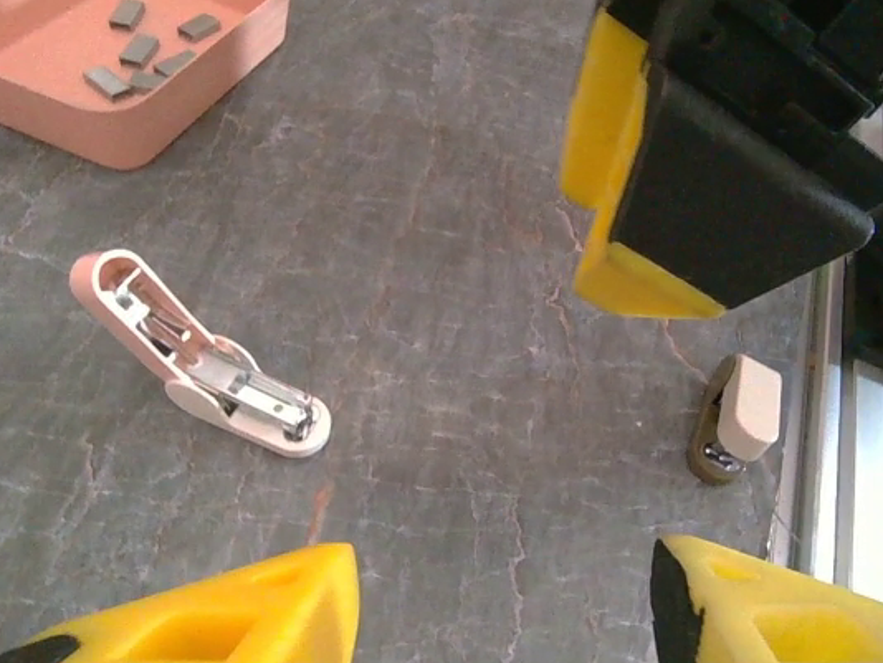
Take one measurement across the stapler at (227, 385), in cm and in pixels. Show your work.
Physical span ≈ 11.3 cm
Edges: (74, 264), (312, 453)
Span in the image = √((312 − 74)² + (453 − 264)²) = 304 px
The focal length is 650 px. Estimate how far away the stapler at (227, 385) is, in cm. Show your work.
Depth = focal length × physical span / span in the image = 650 × 11.3 / 304 = 24.2 cm
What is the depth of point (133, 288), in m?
0.24
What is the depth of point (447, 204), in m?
0.38
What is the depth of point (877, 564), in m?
0.31
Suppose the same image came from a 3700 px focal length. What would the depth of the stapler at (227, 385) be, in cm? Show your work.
Depth = focal length × physical span / span in the image = 3700 × 11.3 / 304 = 137.5 cm
